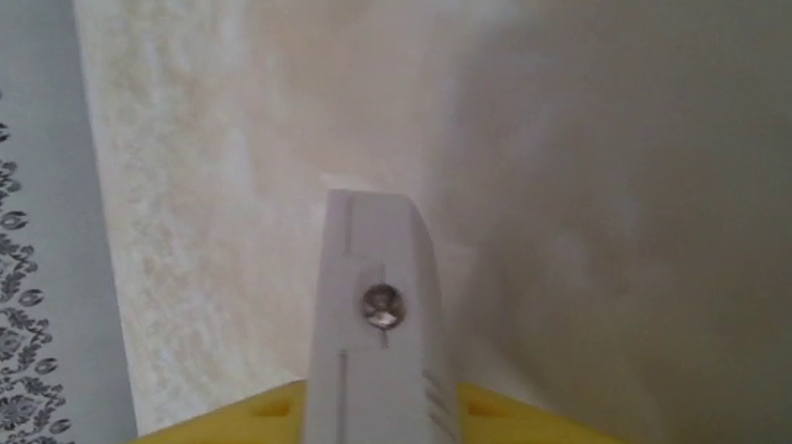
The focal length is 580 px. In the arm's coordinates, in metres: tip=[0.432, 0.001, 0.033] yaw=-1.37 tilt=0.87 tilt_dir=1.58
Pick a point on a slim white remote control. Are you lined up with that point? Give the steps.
Slim white remote control: pixel (371, 313)
Where the gripper would land, going straight down: (472, 358)
Gap right in the image ≈ 0.011 m, ignoring height (the point only appears left of the landing spot because of the viewpoint)
Gap up in the image ≈ 0.026 m
Image right, in the arm's axes = (cos(yaw), sin(yaw)) = (cos(-1.37), sin(-1.37)) = (0.199, -0.980)
Image up, in the arm's axes = (-sin(yaw), cos(yaw)) = (0.980, 0.199)
Move = gap right * image right + gap up * image up = 0.011 * (0.199, -0.980) + 0.026 * (0.980, 0.199) = (0.028, -0.006) m
Target = tip + move = (0.432, 0.001) + (0.028, -0.006) = (0.460, -0.005) m
Length of the move = sqrt(0.028^2 + (-0.006)^2) = 0.029 m
Lined up (within 0.02 m)? 0.029 >= 0.02, so no
